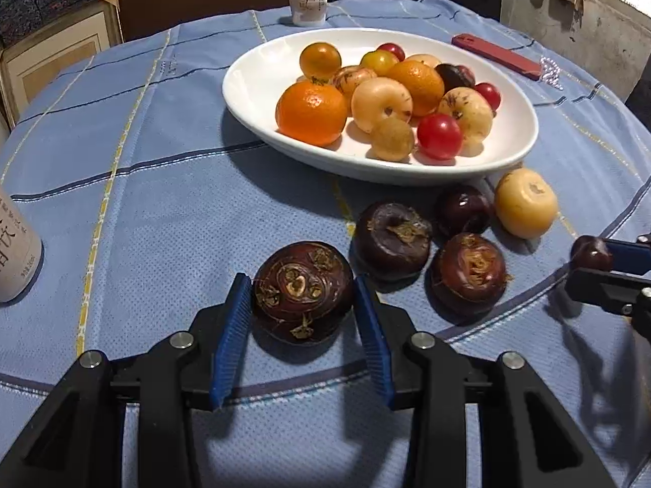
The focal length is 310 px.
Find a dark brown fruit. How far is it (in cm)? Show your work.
Location: (301, 288)
Endpoints: (303, 241), (303, 344)
Apparent size = 344 − 241 = 103 px
Actual size ≈ 4.0 cm
Distance from the camera = focal length × actual size / apparent size = 310 × 4.0 / 103 = 12.0 cm
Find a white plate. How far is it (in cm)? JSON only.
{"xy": [253, 86], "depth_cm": 24.0}
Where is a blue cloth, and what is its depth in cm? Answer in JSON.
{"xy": [133, 127], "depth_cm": 25.4}
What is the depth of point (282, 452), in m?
0.094
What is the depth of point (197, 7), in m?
0.988
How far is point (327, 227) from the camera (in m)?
0.169
